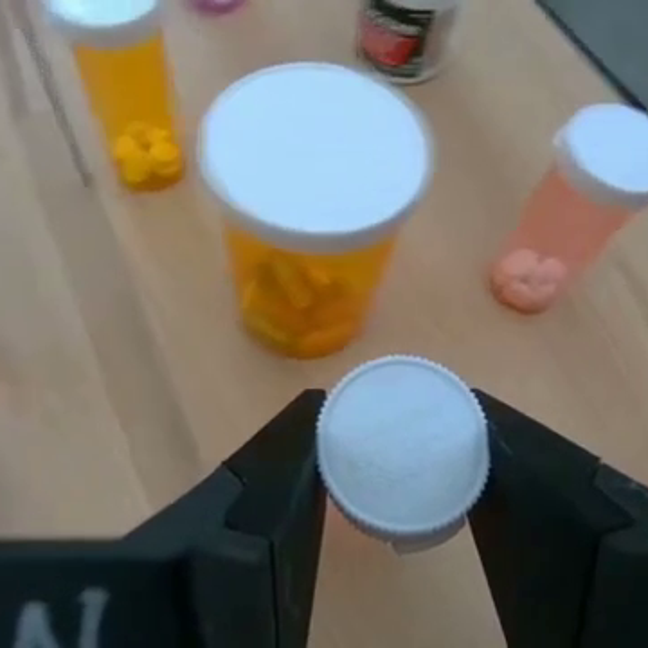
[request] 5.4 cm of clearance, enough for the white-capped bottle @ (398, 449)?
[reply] yes
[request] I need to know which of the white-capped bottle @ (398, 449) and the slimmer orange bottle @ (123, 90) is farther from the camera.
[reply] the slimmer orange bottle
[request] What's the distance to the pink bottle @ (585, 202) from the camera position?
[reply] roughly 13.4 cm
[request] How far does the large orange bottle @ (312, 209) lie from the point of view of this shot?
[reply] roughly 10.8 cm
